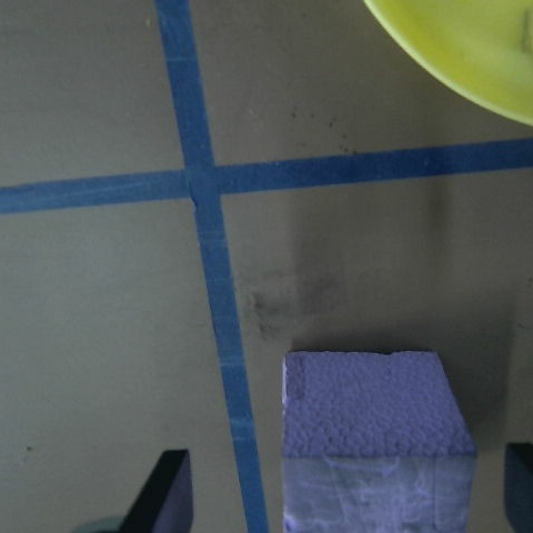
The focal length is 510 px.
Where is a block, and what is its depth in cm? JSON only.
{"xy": [381, 450], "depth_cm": 14.8}
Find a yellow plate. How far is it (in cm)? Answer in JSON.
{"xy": [466, 41], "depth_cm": 14.6}
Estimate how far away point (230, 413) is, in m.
0.212
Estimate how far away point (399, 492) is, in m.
0.151
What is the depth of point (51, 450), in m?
0.219
